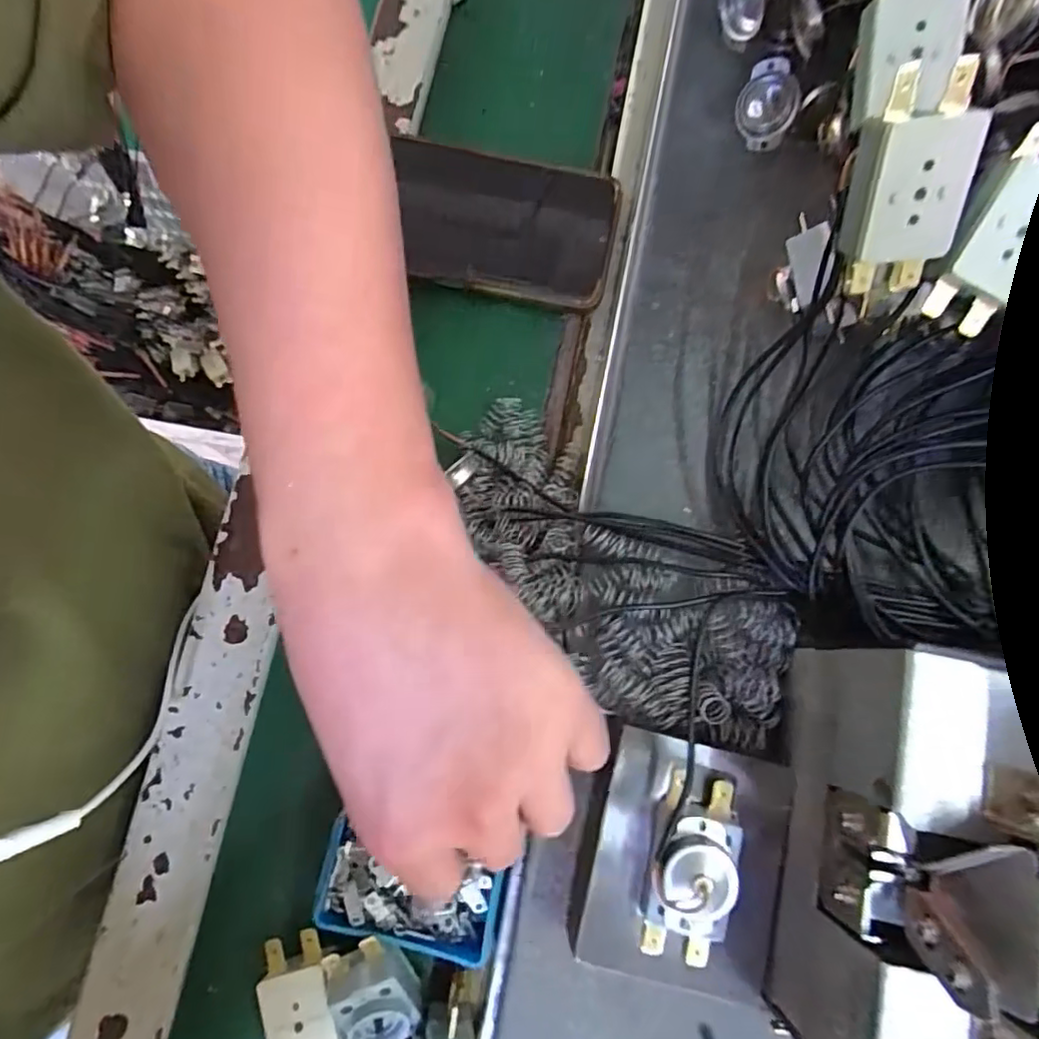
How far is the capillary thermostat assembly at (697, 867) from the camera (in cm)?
21.0
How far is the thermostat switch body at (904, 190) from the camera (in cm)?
18.6
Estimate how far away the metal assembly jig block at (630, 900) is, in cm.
23.0
